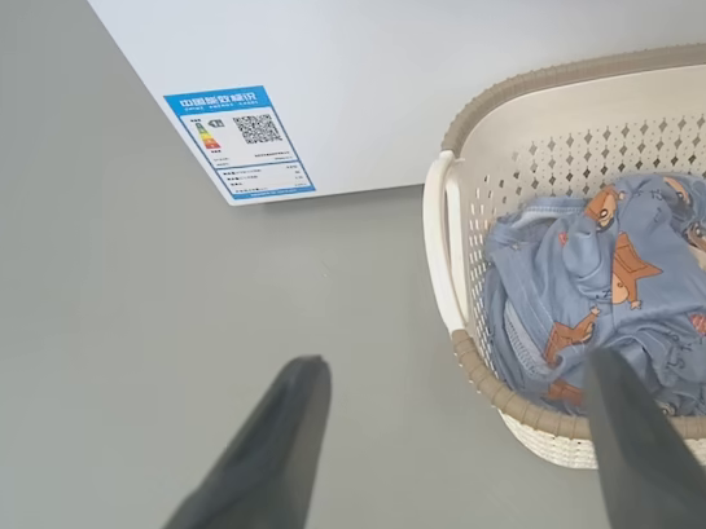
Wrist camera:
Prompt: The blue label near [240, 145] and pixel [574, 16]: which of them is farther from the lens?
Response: The blue label near [240, 145], it's more distant.

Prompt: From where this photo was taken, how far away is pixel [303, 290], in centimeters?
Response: I'd estimate 48.0 centimeters.

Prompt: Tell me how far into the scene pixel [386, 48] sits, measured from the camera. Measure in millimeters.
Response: 372 millimeters, roughly.

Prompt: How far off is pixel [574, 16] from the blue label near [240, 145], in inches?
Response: My estimate is 9.2 inches.

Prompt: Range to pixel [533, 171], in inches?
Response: Depth: 15.8 inches.

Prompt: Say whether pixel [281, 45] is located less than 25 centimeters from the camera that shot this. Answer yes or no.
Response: no

